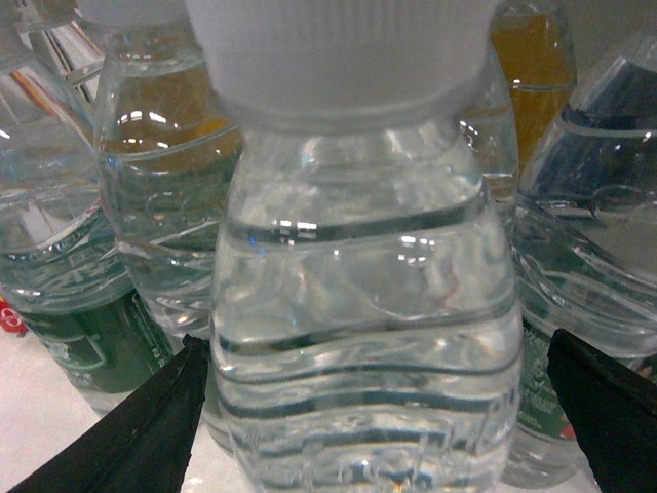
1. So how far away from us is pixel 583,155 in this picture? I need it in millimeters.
roughly 108 mm
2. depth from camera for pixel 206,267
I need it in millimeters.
roughly 123 mm
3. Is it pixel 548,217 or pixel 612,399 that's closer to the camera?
pixel 612,399
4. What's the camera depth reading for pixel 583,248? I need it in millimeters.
roughly 113 mm
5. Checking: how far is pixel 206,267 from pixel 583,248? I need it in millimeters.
roughly 108 mm
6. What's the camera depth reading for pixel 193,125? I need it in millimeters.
roughly 110 mm
